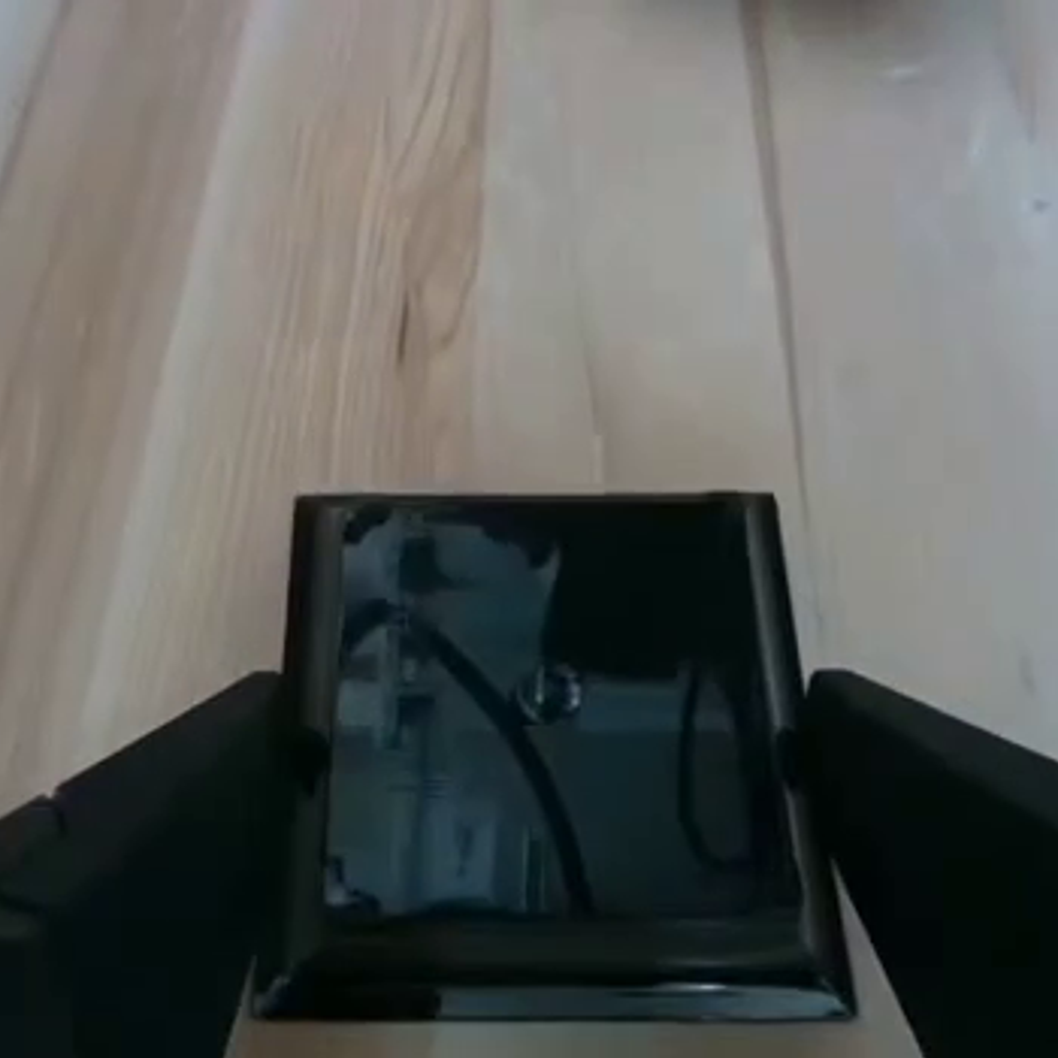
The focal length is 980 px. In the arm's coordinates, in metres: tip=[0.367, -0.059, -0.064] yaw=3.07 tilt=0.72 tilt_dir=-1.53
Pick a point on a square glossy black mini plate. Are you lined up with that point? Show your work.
Square glossy black mini plate: at (548, 754)
Going straight down, the gripper lands at: (556, 724)
Offset right in the image ≈ -0.002 m
Offset up in the image ≈ -0.006 m
Image right, in the arm's axes = (cos(yaw), sin(yaw)) = (cos(3.07), sin(3.07)) = (-0.997, 0.072)
Image up, in the arm's axes = (-sin(yaw), cos(yaw)) = (-0.072, -0.997)
Move = offset right × image right + offset up × image up = -0.002 × (-0.997, 0.072) + (-0.006) × (-0.072, -0.997) = (0.002, 0.006) m
New position = tip + move = (0.367, -0.059) + (0.002, 0.006) = (0.369, -0.053) m
Distance to move = √(0.002² + 0.006²) = 0.006 m
Lined up (within 0.02 m)? 0.006 < 0.02, so yes
